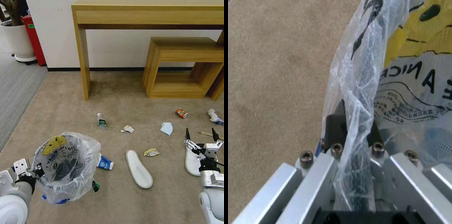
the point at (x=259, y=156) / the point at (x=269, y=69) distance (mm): 218
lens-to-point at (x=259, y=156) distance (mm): 409
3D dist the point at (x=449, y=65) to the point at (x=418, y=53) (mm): 35
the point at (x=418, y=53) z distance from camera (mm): 190
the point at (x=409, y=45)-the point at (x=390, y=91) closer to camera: point at (x=409, y=45)
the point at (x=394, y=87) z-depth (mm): 231
